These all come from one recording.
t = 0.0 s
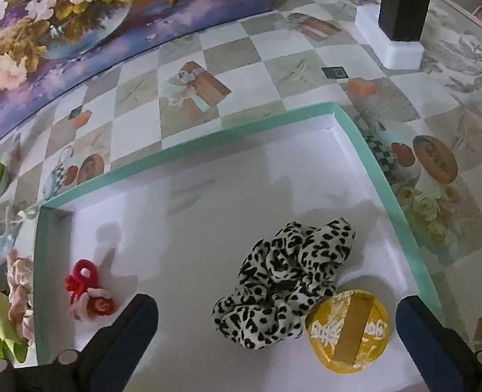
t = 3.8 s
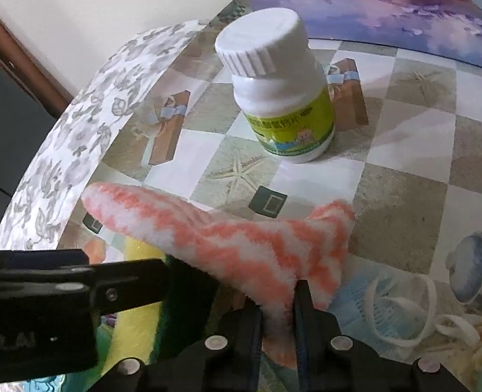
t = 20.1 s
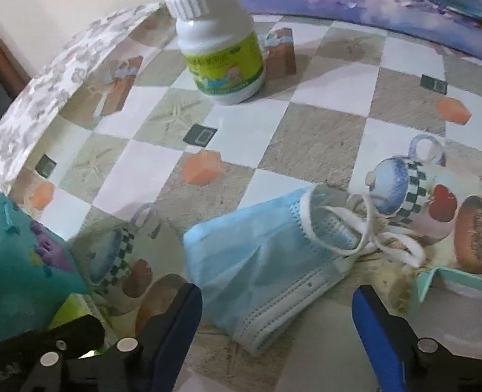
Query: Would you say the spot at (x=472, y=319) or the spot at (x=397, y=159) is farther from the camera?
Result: spot at (x=397, y=159)
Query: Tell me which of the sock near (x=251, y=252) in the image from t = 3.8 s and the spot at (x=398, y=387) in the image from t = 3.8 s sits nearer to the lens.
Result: spot at (x=398, y=387) in the image from t = 3.8 s
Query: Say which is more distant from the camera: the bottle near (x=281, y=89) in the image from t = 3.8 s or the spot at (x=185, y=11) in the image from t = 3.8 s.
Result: spot at (x=185, y=11) in the image from t = 3.8 s
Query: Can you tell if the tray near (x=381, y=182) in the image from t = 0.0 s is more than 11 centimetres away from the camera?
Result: Yes
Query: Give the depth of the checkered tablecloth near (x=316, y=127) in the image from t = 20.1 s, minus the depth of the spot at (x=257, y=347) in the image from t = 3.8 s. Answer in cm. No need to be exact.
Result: 12
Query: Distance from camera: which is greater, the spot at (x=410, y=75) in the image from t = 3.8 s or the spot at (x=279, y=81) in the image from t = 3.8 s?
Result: spot at (x=410, y=75) in the image from t = 3.8 s
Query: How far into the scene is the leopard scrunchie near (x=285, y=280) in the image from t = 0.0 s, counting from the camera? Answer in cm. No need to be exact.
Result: 16
